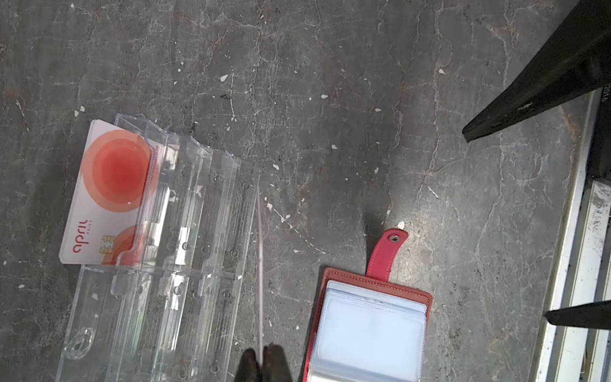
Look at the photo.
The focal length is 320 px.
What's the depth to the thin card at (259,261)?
0.303 metres
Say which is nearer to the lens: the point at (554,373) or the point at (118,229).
the point at (118,229)
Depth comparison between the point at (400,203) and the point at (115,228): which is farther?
the point at (400,203)
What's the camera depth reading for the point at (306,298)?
0.306 metres
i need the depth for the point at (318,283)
0.309 metres
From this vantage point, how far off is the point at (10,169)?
0.275 metres
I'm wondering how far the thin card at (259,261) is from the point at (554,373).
0.293 metres
